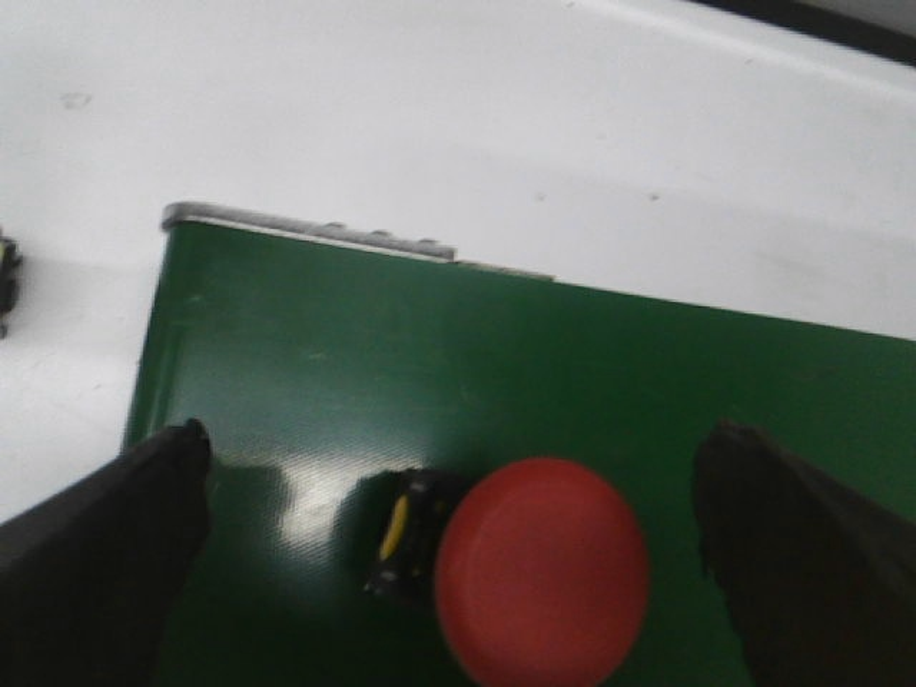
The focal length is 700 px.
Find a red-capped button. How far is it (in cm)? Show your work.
Pixel: (543, 587)
Edges: (435, 571), (649, 571)
Apparent size = 649 - 435 = 214 px
True size: about 4.1 cm
Distance = focal length * true size / apparent size = 700 * 4.1 / 214 = 13.4 cm
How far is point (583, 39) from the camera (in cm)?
32.1
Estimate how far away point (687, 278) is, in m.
0.31
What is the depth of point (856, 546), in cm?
7.3
